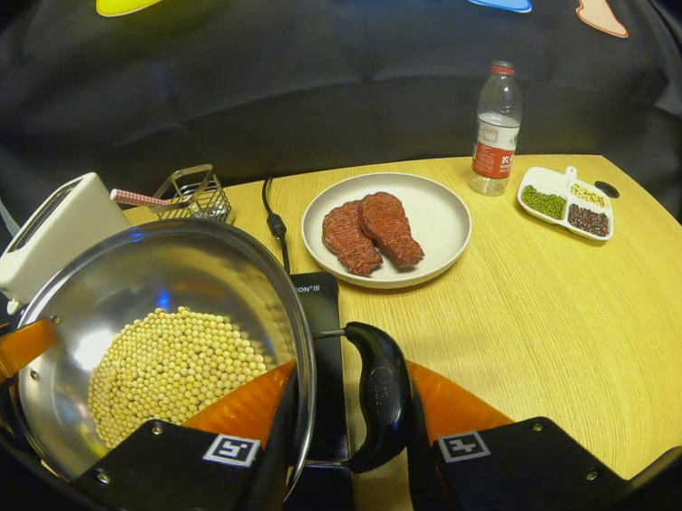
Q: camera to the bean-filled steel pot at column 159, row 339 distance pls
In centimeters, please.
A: The bean-filled steel pot at column 159, row 339 sits about 18.9 cm away.
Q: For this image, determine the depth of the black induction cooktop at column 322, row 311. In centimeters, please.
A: Close to 21.9 cm.
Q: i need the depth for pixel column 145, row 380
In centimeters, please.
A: 15.9 cm, roughly.
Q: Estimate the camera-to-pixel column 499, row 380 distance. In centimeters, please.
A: Its depth is about 21.2 cm.
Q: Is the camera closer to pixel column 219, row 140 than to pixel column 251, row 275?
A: no
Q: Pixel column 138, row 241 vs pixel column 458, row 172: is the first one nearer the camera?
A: yes
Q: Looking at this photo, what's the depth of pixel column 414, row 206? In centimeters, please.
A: Estimated at 39.2 cm.
